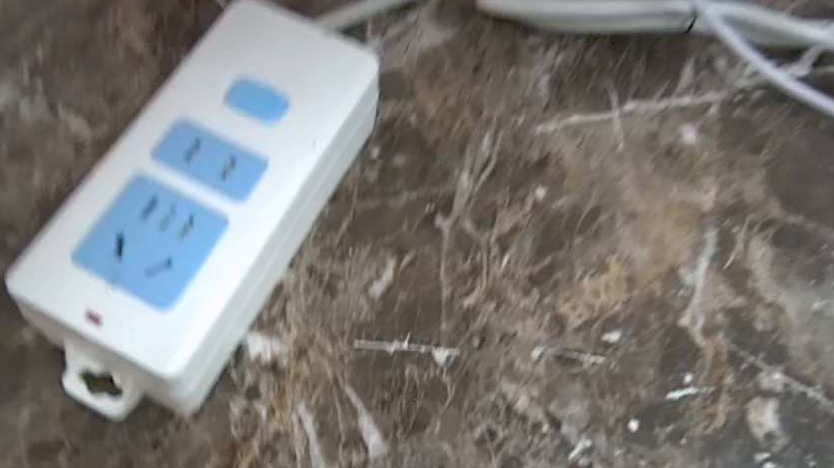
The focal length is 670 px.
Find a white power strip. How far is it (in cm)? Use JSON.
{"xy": [146, 275], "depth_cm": 18.9}
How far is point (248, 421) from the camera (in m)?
0.206
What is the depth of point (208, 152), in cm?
20.8
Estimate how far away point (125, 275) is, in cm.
18.9
